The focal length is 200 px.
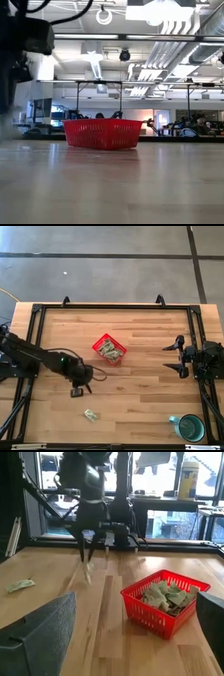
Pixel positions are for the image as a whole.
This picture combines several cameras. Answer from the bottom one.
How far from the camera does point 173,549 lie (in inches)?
29.66

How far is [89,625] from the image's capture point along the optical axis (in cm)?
36.0

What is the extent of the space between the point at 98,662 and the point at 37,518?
64.0cm

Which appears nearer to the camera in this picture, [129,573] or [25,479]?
[129,573]

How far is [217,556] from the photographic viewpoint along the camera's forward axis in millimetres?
724

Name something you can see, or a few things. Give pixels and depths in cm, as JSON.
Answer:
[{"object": "basket", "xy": [167, 594], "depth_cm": 37.3}]

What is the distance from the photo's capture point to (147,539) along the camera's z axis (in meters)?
0.85

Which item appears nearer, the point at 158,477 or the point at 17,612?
the point at 17,612

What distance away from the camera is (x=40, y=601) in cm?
42.7

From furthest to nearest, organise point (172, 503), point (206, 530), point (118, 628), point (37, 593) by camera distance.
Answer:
point (206, 530), point (172, 503), point (37, 593), point (118, 628)

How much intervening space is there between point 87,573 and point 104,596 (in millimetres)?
109

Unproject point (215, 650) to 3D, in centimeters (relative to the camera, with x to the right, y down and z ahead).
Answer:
(4.6, 3.8, 8.7)

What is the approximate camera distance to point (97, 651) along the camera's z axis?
0.31 m

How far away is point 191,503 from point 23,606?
1069 mm

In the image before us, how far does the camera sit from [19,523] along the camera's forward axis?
666 mm

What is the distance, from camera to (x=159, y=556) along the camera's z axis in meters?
0.70

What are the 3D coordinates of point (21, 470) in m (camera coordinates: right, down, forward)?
(-0.281, -0.289, 0.636)

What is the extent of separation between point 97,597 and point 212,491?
3.30 m
